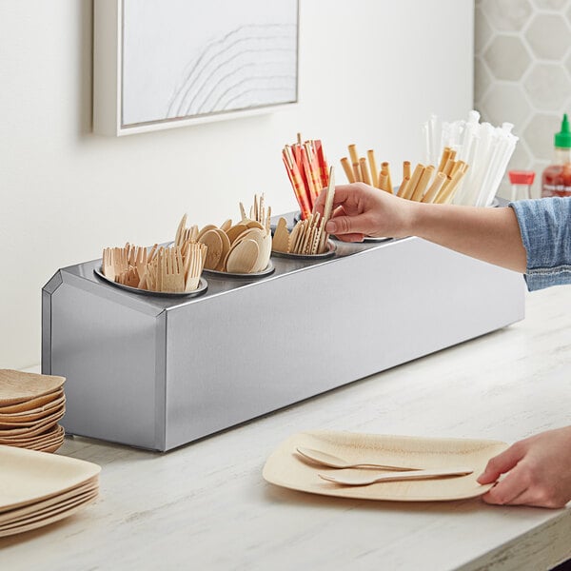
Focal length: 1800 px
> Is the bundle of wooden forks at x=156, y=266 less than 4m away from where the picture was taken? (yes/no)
yes
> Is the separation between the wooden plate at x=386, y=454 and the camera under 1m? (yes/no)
no
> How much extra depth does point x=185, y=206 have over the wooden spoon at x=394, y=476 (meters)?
0.65m
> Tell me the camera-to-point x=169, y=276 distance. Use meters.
2.02m
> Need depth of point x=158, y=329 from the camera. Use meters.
1.97m
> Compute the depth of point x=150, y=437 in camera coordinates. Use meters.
2.01m
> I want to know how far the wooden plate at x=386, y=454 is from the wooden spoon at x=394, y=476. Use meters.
0.07m
